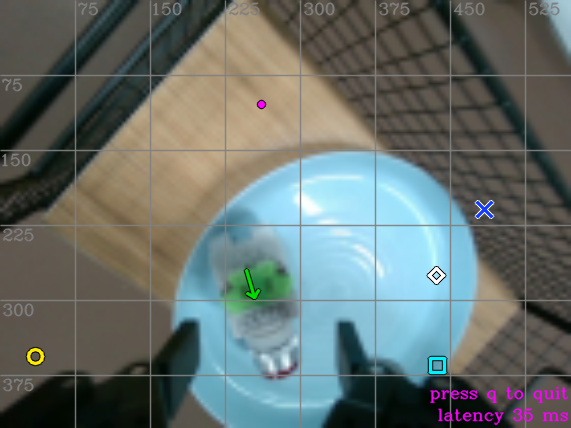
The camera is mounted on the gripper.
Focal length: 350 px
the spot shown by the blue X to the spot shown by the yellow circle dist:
0.41m
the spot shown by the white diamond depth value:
0.22m
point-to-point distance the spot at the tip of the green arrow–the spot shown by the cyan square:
0.14m
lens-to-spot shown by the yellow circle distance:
0.34m
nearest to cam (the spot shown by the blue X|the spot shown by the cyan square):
The spot shown by the blue X
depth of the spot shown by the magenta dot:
0.18m
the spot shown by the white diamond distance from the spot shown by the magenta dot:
0.15m
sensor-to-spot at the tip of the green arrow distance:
0.16m
